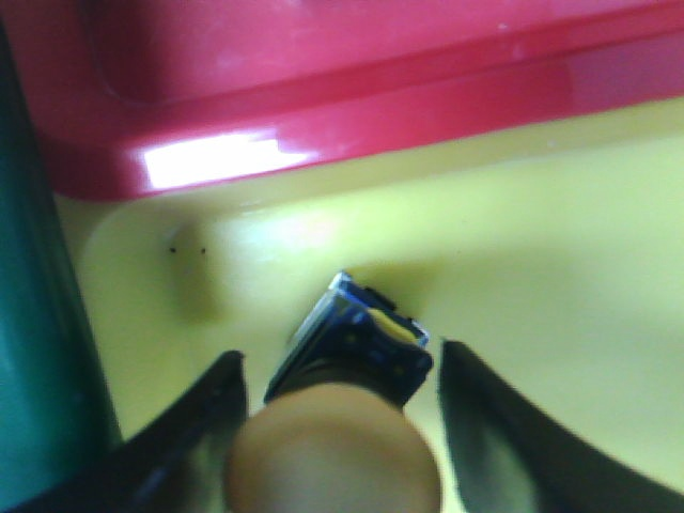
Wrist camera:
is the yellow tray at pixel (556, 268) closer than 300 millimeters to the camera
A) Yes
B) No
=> A) Yes
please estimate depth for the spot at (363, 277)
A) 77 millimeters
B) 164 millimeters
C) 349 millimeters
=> B) 164 millimeters
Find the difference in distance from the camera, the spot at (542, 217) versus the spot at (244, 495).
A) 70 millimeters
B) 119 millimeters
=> A) 70 millimeters
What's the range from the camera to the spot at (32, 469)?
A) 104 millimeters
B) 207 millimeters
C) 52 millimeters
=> A) 104 millimeters
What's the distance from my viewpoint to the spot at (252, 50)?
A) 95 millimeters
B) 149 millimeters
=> B) 149 millimeters
